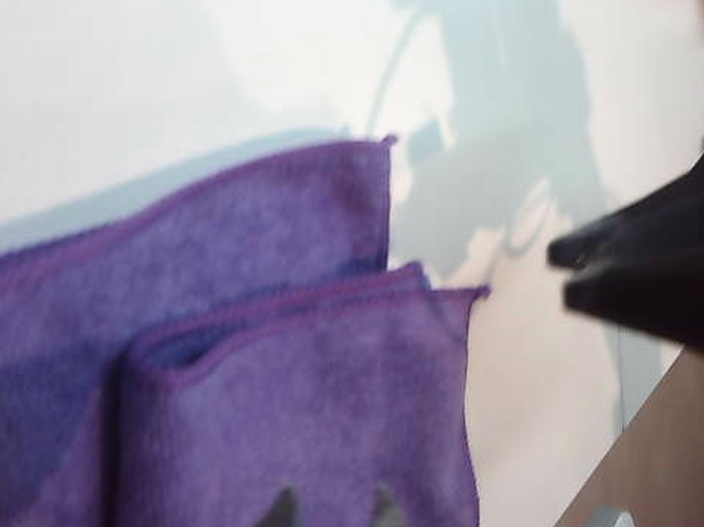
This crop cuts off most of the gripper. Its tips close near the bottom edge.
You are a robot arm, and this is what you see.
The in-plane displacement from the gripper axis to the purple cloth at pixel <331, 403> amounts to 1.3 centimetres to the left and 6.0 centimetres down.
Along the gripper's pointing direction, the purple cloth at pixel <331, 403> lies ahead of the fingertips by 8.9 centimetres.
